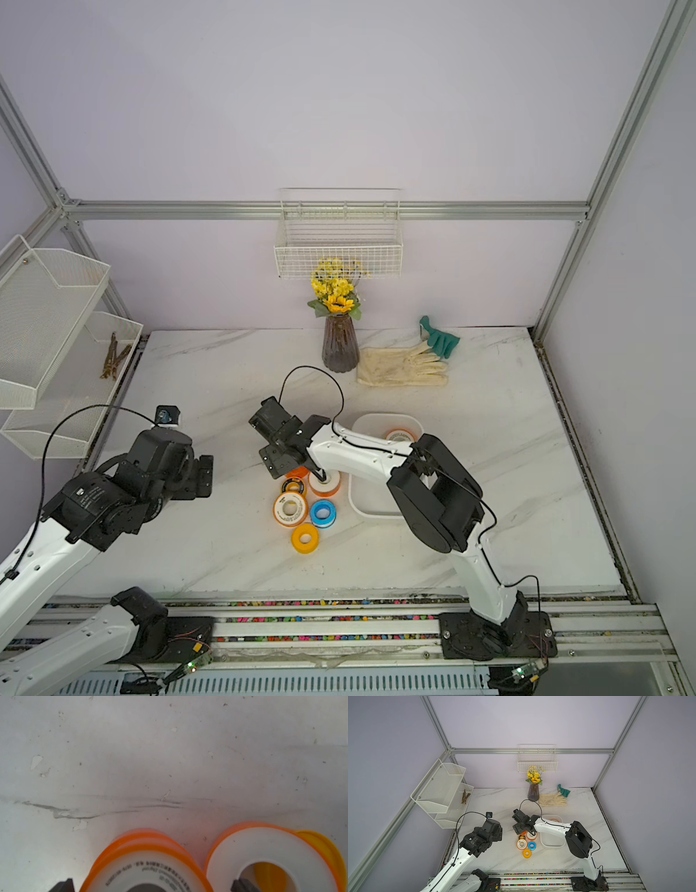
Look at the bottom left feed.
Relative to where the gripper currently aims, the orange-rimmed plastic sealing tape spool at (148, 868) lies 0.002m to the left and 0.006m up.
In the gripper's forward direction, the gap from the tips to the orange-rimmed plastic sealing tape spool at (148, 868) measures 0.007m.
